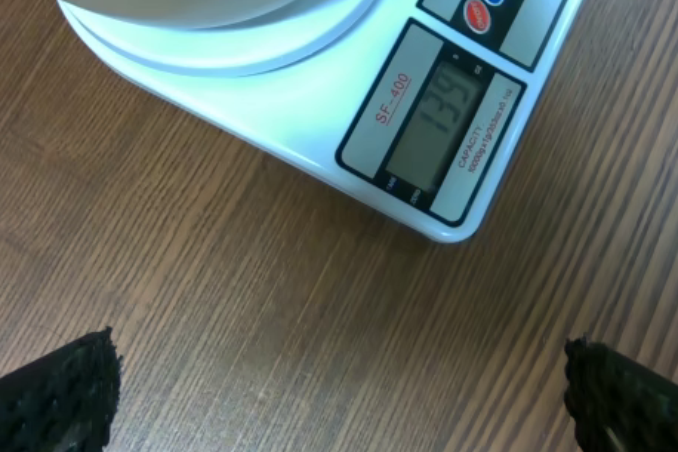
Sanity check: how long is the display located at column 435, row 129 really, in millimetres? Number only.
50

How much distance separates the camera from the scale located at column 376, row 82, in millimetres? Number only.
187

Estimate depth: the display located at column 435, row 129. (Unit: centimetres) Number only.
18.8

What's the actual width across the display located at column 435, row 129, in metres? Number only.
0.020

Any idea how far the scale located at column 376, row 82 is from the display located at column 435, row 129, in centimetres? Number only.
2.9

